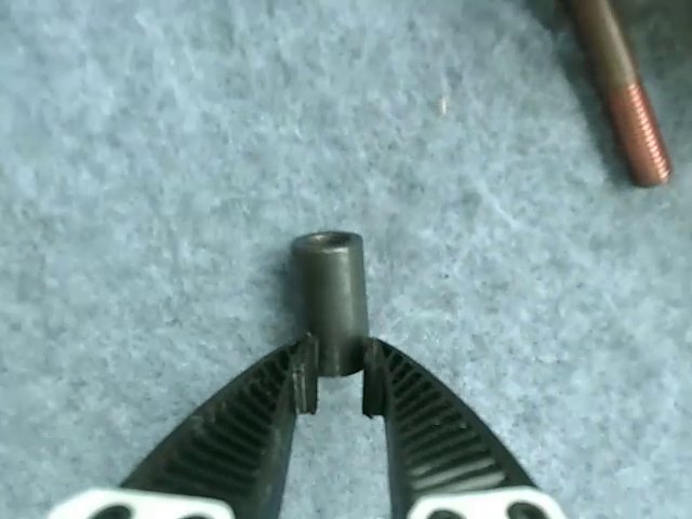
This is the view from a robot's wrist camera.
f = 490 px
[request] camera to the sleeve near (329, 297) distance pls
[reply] 11.7 cm
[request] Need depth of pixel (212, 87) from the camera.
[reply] 12.2 cm
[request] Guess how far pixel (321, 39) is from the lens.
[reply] 12.0 cm
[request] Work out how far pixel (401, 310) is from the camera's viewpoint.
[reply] 13.4 cm
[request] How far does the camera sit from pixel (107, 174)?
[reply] 12.6 cm
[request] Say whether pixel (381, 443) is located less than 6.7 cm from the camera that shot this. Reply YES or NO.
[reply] NO
